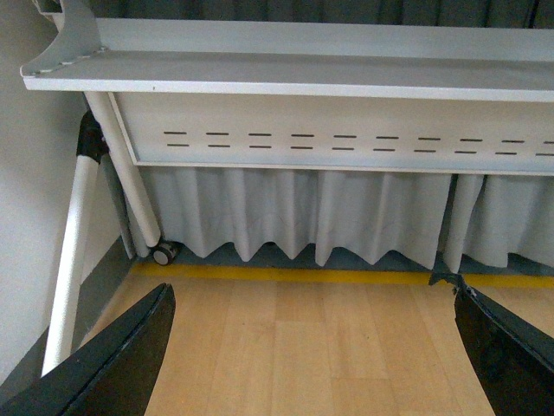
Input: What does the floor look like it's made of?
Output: Wood, or a wood-look laminate.
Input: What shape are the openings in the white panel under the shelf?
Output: They are narrow horizontal slots, like short dashes.
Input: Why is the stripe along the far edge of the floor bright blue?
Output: It's yellow, not blue.
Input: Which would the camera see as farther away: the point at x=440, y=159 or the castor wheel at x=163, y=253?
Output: The castor wheel at x=163, y=253.
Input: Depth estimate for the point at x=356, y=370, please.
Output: 27.6 inches.
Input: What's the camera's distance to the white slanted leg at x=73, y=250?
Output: 24.3 inches.
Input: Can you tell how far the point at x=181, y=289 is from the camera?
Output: 34.0 inches.
